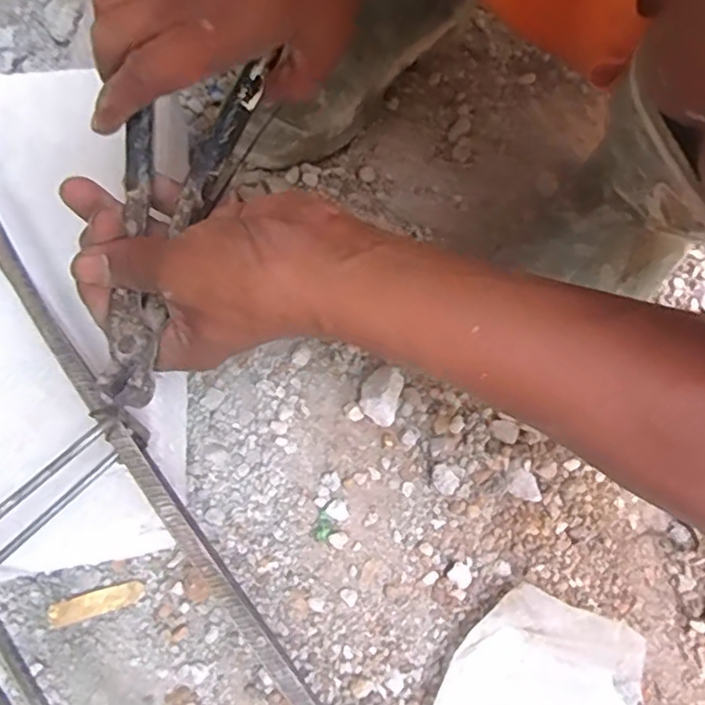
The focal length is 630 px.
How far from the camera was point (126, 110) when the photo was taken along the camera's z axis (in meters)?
0.31

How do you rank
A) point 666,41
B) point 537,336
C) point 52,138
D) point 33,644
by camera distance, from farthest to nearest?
point 52,138 → point 33,644 → point 537,336 → point 666,41

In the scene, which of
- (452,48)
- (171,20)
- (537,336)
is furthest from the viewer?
(452,48)

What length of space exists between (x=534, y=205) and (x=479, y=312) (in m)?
0.32

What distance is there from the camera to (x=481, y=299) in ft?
0.80

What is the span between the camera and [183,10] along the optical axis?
0.948 feet

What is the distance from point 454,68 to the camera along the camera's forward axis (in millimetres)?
558

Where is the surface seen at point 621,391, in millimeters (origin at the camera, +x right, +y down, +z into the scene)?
(93, 13, 218)

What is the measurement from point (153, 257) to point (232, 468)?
0.659ft

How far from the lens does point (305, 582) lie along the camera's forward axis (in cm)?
40.7

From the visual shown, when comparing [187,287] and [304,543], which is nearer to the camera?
[187,287]

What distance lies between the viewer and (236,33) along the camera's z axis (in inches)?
11.34

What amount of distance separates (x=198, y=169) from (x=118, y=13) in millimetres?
81

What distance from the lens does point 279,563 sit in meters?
0.41

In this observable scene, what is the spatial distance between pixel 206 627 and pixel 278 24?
34.5 centimetres

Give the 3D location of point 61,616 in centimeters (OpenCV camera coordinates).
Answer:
(-18.0, 16.3, 38.7)

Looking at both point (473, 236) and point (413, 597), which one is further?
point (473, 236)

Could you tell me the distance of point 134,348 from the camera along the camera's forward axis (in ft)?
0.96

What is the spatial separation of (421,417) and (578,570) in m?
0.14

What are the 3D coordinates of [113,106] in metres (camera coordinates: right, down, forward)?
(-0.119, -0.123, 0.312)

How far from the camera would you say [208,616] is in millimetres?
396

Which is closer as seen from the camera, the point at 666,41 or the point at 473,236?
the point at 666,41

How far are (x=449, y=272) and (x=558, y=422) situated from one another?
0.238 ft
